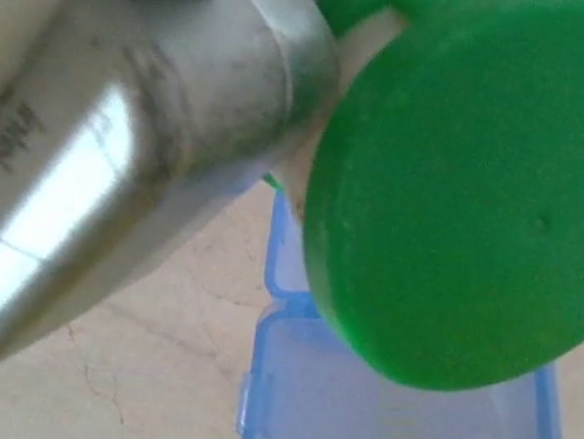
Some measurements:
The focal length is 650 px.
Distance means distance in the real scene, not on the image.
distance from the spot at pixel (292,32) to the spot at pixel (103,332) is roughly 278 mm
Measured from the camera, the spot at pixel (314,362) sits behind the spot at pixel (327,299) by 28 mm.
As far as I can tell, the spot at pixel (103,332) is 305 mm from the camera.
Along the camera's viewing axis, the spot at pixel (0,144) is 44 mm out.
